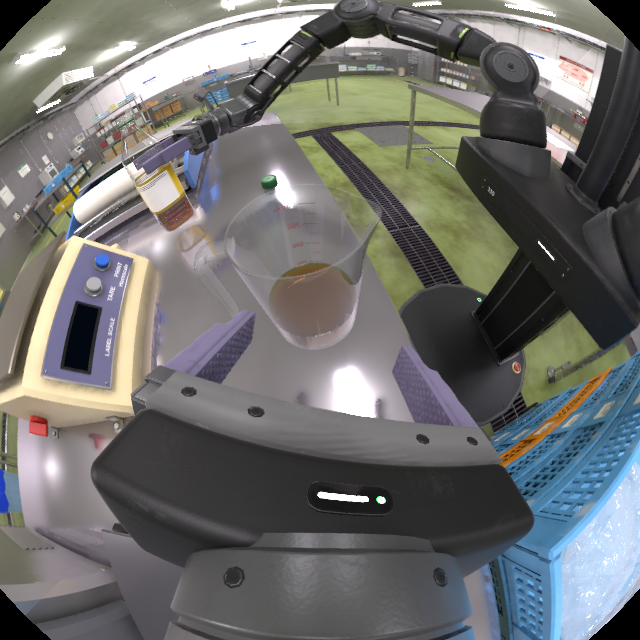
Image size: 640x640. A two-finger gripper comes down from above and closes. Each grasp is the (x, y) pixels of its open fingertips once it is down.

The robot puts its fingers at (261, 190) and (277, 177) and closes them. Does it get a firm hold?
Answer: Yes

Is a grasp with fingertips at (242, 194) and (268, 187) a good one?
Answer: No

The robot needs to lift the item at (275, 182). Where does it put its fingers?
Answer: [[256, 188], [282, 180]]

